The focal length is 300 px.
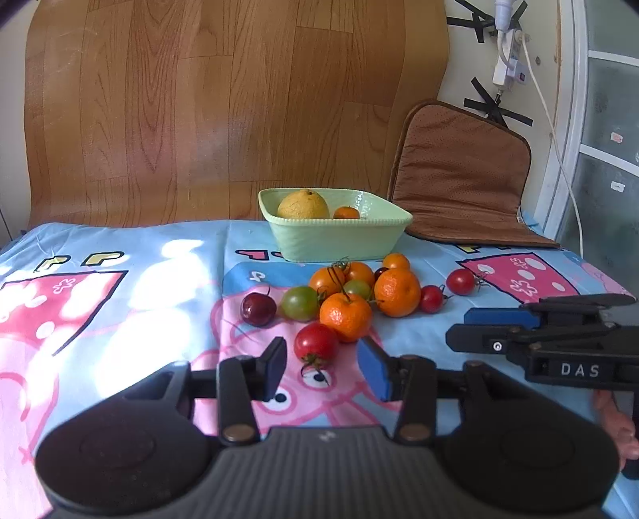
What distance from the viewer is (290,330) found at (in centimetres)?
22.4

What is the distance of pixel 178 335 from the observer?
20.3 cm

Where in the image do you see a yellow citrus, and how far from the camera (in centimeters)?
(302, 205), 35.1 centimeters

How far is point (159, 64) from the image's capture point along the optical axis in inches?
12.38

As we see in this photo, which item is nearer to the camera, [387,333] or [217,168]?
[387,333]

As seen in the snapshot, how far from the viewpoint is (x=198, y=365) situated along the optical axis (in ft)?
0.592

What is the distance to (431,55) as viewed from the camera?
0.384 m

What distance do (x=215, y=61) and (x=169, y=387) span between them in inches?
17.88

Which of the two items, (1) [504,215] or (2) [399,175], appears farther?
(1) [504,215]

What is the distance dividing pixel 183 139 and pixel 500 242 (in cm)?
54.0

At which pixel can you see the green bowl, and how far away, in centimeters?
(340, 240), 31.5 centimeters

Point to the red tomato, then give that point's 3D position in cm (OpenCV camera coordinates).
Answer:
(316,343), at (-0.7, 4.4, 18.5)

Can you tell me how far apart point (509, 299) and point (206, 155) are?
18.52 inches

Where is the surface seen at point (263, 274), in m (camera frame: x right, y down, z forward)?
(-0.063, 0.000, 0.291)

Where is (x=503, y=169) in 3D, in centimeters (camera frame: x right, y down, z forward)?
(39.4, -23.6, 55.1)

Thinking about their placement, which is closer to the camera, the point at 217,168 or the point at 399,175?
the point at 217,168

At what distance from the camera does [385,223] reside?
31.4cm

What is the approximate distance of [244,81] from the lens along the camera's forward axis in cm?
36.5

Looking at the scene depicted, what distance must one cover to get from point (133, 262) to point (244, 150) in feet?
0.822

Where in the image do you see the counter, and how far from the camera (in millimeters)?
(160, 288), 253 millimeters

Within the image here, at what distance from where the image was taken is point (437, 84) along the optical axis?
427mm
